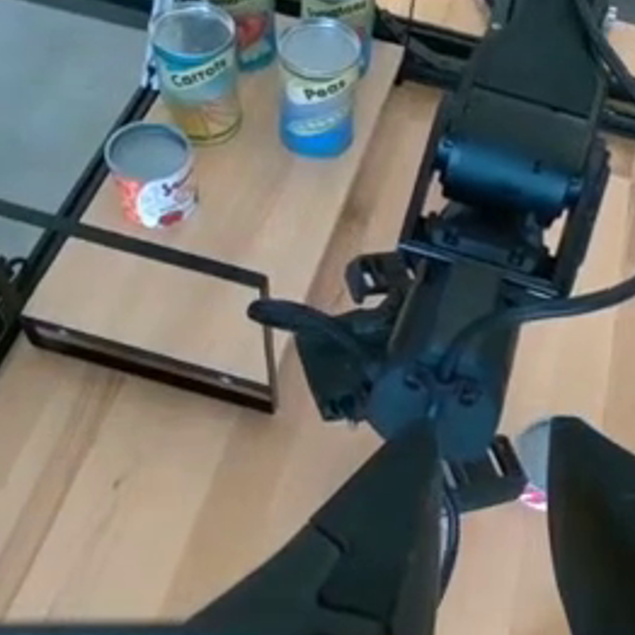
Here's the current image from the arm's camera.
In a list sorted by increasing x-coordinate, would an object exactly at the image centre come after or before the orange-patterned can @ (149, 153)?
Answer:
after
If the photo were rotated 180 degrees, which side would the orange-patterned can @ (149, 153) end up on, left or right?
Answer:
right
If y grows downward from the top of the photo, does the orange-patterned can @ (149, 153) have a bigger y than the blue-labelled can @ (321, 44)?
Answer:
yes
